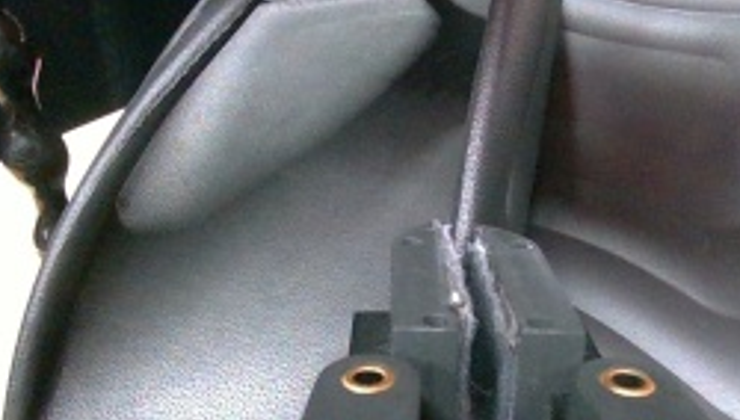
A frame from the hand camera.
the point at (176, 341) depth from viewpoint = 4.9 in.
camera-to-point at (614, 54) distance = 7.9 in.
the point at (125, 288) z-depth = 5.2 in.
estimated depth of the point at (448, 353) = 3.0 in.
depth reading for the point at (113, 255) = 5.4 in.
d(the point at (125, 288), the point at (158, 276)) = 0.3 in.
line length the point at (448, 353) to the point at (614, 54) = 6.1 in.
dist the point at (176, 341) to the point at (149, 335) = 0.2 in.
